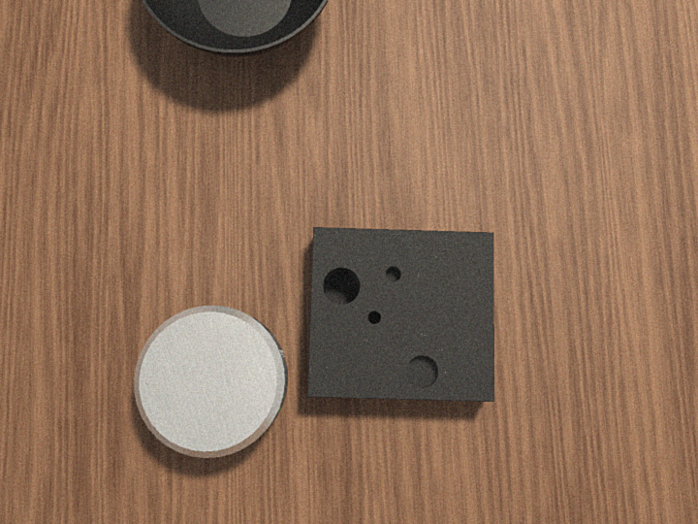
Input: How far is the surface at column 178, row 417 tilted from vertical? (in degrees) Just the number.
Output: 90
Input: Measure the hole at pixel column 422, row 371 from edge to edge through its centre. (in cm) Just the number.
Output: 1.9
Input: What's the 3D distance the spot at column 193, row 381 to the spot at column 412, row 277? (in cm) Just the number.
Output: 13.9
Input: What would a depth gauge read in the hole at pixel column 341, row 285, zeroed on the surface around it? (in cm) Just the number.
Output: 2.5
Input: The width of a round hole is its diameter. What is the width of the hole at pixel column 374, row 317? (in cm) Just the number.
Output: 0.8
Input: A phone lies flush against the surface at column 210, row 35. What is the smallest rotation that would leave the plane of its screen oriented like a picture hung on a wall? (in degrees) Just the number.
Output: 48
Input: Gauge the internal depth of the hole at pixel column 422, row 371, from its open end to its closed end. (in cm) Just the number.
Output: 0.6
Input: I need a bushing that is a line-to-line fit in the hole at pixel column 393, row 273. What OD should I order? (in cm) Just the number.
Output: 0.9
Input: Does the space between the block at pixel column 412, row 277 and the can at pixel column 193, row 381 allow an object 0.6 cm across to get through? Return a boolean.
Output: True
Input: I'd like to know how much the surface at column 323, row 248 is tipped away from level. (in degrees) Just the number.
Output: 0
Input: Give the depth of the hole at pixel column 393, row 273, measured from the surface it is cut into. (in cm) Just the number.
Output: 0.8
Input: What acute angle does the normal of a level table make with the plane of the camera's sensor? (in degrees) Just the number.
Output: 82
